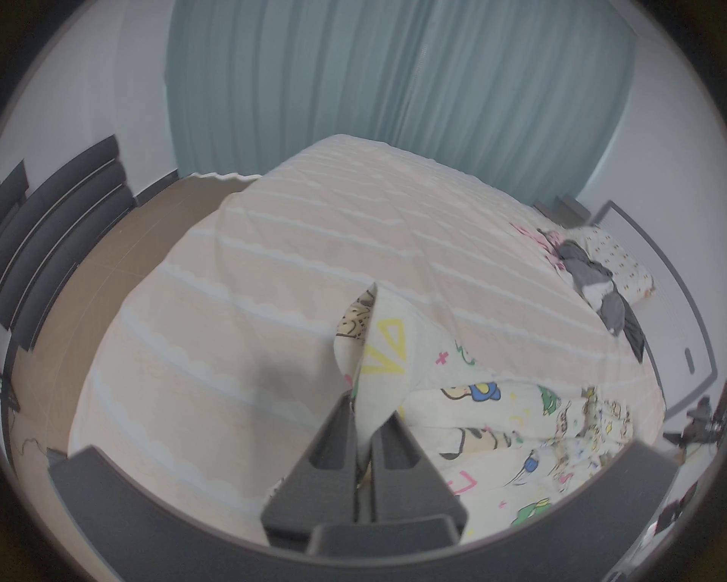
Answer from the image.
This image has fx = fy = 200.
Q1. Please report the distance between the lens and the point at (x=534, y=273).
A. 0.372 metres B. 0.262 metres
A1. A.

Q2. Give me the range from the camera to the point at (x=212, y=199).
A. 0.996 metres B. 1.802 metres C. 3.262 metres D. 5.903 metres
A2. A.

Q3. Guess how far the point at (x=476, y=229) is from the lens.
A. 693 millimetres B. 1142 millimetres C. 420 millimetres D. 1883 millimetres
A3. C.

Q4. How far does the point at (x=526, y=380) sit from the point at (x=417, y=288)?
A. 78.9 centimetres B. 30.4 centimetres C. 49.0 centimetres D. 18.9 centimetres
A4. D.

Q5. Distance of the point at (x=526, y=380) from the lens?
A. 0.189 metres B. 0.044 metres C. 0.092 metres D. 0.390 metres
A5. A.

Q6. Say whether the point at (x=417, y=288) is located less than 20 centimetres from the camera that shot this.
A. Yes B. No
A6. B.

